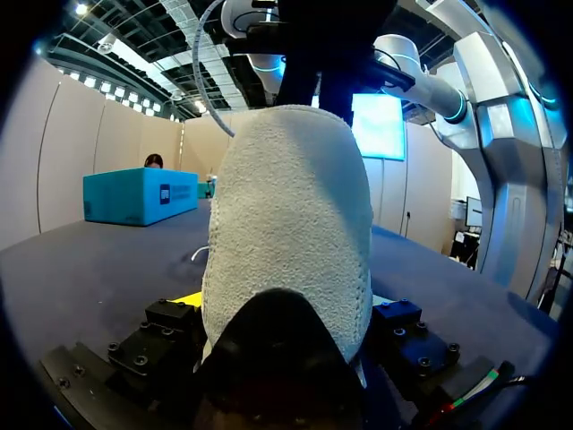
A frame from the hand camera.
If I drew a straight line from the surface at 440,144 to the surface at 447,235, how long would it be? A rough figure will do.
approximately 1.33 m

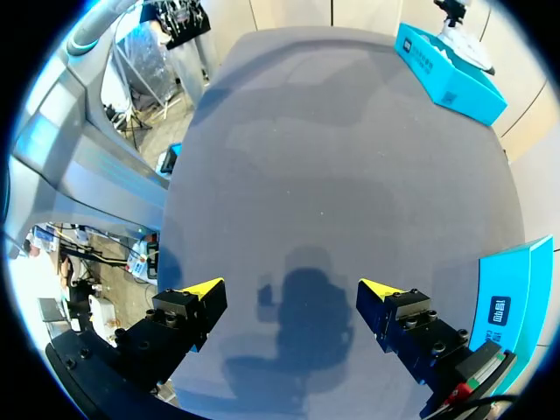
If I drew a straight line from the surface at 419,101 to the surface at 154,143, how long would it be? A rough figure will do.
approximately 2.15 m

